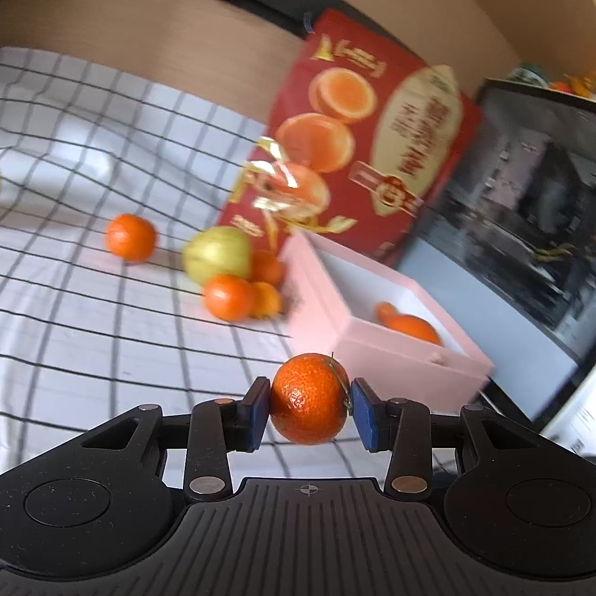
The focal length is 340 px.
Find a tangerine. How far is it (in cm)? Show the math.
Location: (309, 397)
Edges: (311, 353), (311, 445)
Span in pixels = 445 - 353 = 92 px
True span ~ 4.0 cm
Depth = focal length * true span / span in pixels = 340 * 4.0 / 92 = 14.8 cm
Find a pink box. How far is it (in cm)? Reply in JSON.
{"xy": [380, 362], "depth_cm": 26.7}
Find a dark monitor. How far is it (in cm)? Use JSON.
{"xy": [550, 202], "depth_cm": 34.8}
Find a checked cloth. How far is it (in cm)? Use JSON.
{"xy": [55, 312], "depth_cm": 18.3}
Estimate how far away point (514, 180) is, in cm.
38.3
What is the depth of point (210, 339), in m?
0.252
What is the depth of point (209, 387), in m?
0.209
